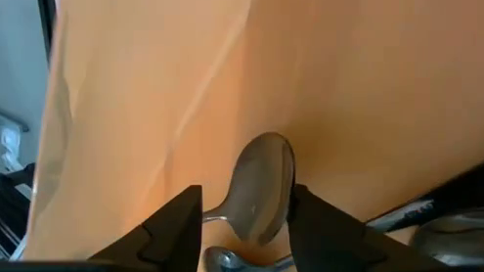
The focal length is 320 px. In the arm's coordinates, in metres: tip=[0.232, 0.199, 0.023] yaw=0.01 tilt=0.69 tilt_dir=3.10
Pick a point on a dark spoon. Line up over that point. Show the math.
Dark spoon: at (262, 187)
Spot straight below the gripper: (258, 191)
Error right in the image ≈ 0.001 m
Error up in the image ≈ 0.001 m
Image right, in the arm's axes = (cos(yaw), sin(yaw)) = (cos(0.01), sin(0.01)) = (1.000, 0.010)
Image up, in the arm's axes = (-sin(yaw), cos(yaw)) = (-0.010, 1.000)
Move = error right × image right + error up × image up = 0.001 × (1.000, 0.010) + 0.001 × (-0.010, 1.000) = (0.001, 0.001) m
Target = tip + move = (0.232, 0.199) + (0.001, 0.001) = (0.233, 0.200) m
Distance to move = √(0.001² + 0.001²) = 0.001 m
Lined up already (within 0.02 m)? 0.001 < 0.02, so yes
